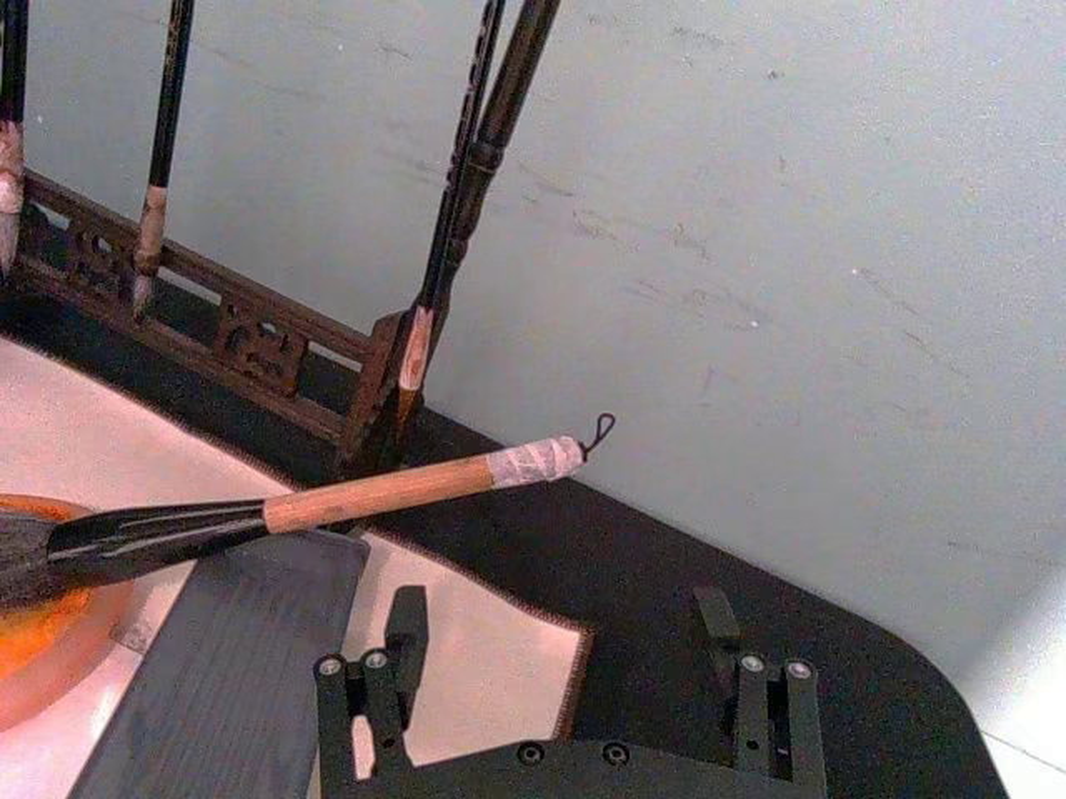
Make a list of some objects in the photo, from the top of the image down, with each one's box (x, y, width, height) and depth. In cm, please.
- large calligraphy brush: [133, 0, 62, 318]; 26.9 cm
- large calligraphy brush: [396, 0, 109, 431]; 28.4 cm
- dark wooden brush rack: [3, 171, 403, 307]; 32.7 cm
- white felt mat: [0, 338, 588, 461]; 30.1 cm
- large calligraphy brush: [0, 414, 615, 195]; 22.0 cm
- orange bowl: [0, 494, 132, 237]; 21.8 cm
- dark gray rectangular slab: [70, 531, 298, 268]; 21.2 cm

